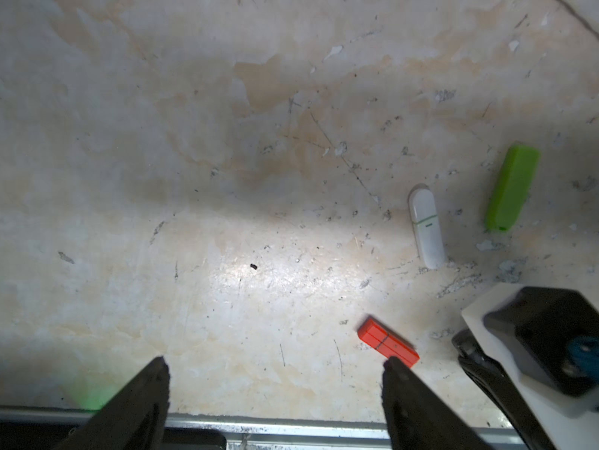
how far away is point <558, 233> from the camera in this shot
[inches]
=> 8.4 inches
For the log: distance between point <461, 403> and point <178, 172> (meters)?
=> 0.303 meters
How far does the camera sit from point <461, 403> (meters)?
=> 0.238 meters
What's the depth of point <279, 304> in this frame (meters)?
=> 0.192 meters
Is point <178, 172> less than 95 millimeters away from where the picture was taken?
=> no
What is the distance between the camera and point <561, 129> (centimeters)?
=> 19.5 centimeters
